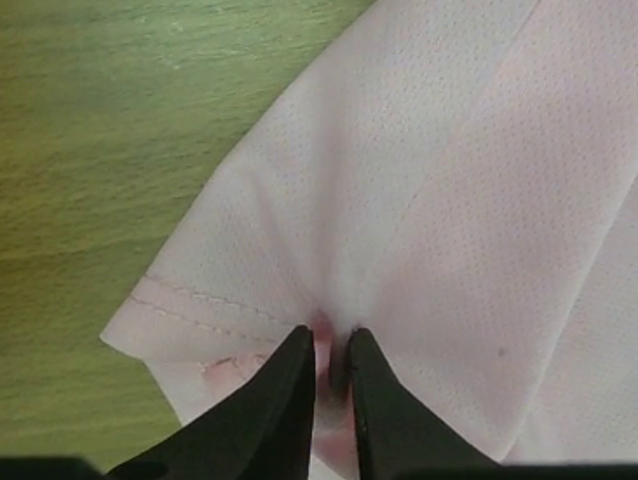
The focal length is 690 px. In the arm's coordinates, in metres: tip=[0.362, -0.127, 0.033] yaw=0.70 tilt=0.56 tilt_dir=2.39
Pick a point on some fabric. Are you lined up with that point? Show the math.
Fabric: at (595, 170)
Spot straight below the gripper: (335, 320)
Error right in the image ~ 0.056 m
Error up in the image ~ 0.037 m
Image right, in the arm's axes = (cos(yaw), sin(yaw)) = (cos(0.70), sin(0.70)) = (0.765, 0.644)
Image up, in the arm's axes = (-sin(yaw), cos(yaw)) = (-0.644, 0.765)
Move = error right * image right + error up * image up = 0.056 * (0.765, 0.644) + 0.037 * (-0.644, 0.765) = (0.019, 0.064) m
Goal = tip + move = (0.362, -0.127) + (0.019, 0.064) = (0.381, -0.063) m
Distance to move = sqrt(0.019**2 + 0.064**2) = 0.067 m
Lined up (within 0.02 m)? 0.067 >= 0.02, so no
